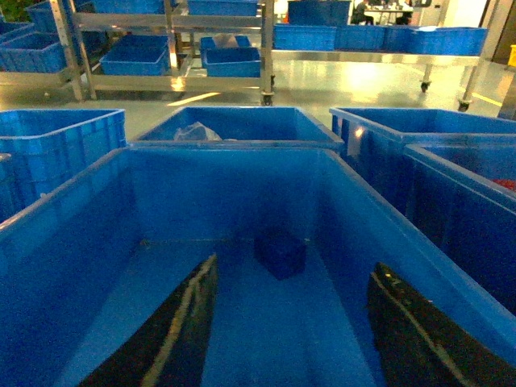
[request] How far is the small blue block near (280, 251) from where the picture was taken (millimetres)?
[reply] 437 millimetres
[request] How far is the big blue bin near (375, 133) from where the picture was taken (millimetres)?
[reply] 644 millimetres
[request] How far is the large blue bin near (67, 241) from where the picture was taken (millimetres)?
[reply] 317 millimetres
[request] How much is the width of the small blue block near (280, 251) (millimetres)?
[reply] 78 millimetres
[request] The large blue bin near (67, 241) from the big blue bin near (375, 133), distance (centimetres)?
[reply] 55 centimetres
